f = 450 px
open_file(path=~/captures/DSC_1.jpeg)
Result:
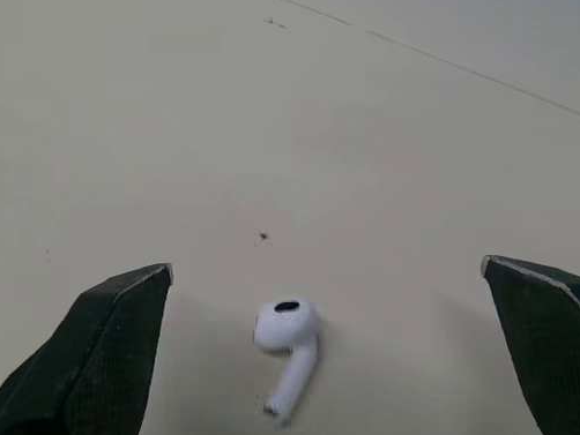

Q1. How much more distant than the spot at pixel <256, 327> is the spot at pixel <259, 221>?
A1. The spot at pixel <259, 221> is farther by 3.4 cm.

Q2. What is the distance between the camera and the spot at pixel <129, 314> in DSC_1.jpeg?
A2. Its depth is about 7.6 cm.

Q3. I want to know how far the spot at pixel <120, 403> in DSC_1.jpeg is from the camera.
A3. About 7.0 cm.

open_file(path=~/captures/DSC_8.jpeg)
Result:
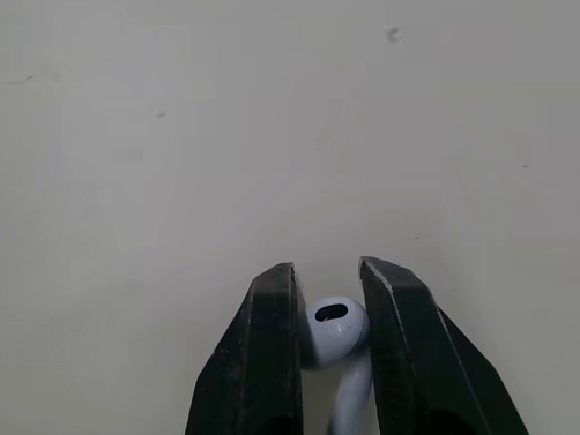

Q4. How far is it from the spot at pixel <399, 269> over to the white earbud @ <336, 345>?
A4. About 1.9 cm apart.

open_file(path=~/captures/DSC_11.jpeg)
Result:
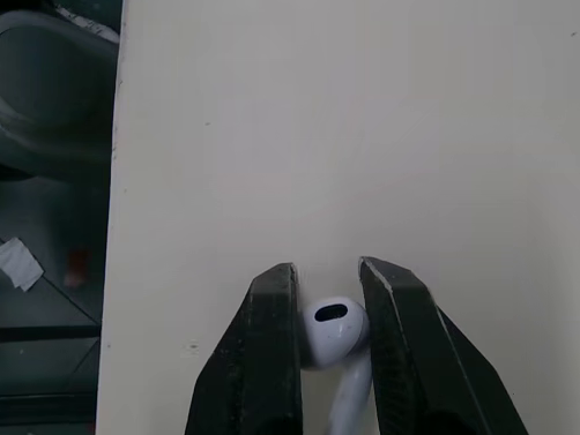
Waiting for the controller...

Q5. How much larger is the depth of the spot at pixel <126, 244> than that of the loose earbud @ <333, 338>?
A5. 3.2 cm behind.

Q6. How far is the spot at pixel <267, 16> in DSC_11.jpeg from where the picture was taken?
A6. About 12.4 cm from the camera.

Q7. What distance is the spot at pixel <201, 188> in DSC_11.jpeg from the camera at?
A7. About 11.6 cm from the camera.

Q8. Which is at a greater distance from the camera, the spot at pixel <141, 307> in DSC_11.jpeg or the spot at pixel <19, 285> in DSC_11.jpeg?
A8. The spot at pixel <19, 285> in DSC_11.jpeg, by depth.

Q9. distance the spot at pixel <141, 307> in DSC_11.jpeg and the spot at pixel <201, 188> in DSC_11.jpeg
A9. It's about 3.4 cm.

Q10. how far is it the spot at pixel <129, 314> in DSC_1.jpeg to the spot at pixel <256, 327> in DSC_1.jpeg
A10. Close to 5.7 cm.

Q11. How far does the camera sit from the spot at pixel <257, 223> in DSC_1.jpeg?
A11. It's about 16.2 cm away.

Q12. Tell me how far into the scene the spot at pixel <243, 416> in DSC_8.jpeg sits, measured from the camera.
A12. Maybe 6.0 cm.

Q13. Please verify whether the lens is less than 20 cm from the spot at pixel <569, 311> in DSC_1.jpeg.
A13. yes

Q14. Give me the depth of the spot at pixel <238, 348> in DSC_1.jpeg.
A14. Estimated at 13.0 cm.

